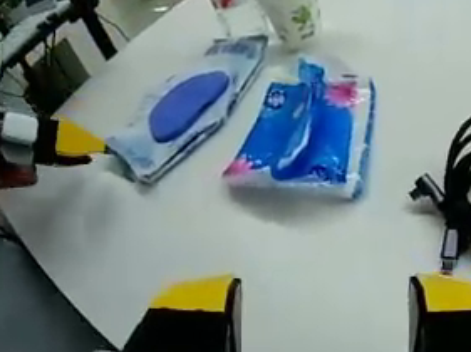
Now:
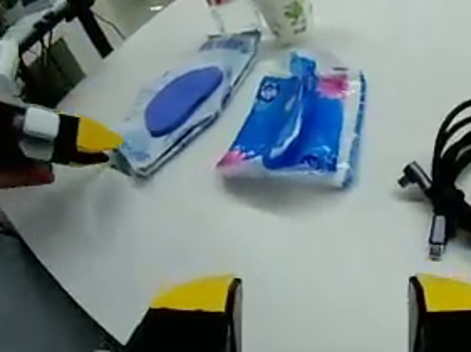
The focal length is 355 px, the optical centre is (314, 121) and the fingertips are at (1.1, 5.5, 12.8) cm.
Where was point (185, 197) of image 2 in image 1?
[190, 205]
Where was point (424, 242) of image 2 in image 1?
[436, 256]
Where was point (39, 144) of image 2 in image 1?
[18, 150]
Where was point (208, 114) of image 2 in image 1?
[214, 121]
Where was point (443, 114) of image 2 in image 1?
[457, 125]
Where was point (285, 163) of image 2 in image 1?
[294, 174]
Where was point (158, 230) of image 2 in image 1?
[163, 238]
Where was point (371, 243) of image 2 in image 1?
[381, 257]
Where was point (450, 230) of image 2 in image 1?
[462, 244]
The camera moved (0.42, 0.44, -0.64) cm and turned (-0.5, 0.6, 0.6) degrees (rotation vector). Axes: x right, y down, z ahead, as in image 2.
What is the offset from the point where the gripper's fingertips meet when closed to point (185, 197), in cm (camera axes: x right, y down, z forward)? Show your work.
Match in image 1: (190, 205)
Lens distortion: too large to triangulate
Depth by eye ≈ 27.6 cm
Right of the camera ≈ -10.7 cm
Down from the camera ≈ 6.3 cm
Offset = (right, down, depth) - fingertips = (-10.7, 6.3, 27.6) - (1.1, 5.5, 12.8) = (-11.8, 0.8, 14.8) cm
Would closing now pinch that exact spot? no
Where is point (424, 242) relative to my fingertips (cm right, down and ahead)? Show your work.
Match in image 1: (436, 256)
Lens distortion: too large to triangulate
Depth by eye ≈ 19.8 cm
Right of the camera ≈ 6.6 cm
Down from the camera ≈ 7.3 cm
Offset = (right, down, depth) - fingertips = (6.6, 7.3, 19.8) - (1.1, 5.5, 12.8) = (5.5, 1.8, 7.0) cm
Would closing now pinch that exact spot? no
